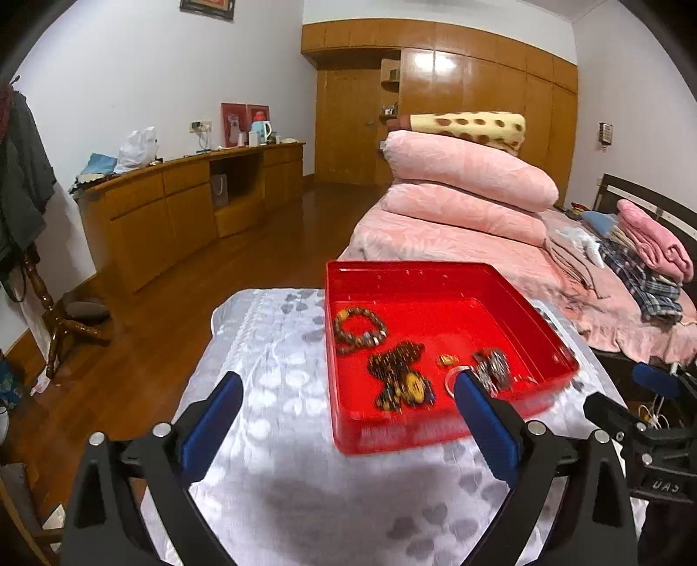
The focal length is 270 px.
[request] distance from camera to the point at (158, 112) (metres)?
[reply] About 1.17 m.
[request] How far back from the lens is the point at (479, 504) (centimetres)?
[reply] 15 cm, roughly.
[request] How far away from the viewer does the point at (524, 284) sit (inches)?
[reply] 26 in, roughly.
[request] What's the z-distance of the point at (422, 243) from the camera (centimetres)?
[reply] 74 cm from the camera.
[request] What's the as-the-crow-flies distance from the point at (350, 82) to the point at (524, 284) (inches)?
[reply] Around 146 in.
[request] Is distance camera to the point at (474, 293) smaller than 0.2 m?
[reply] no
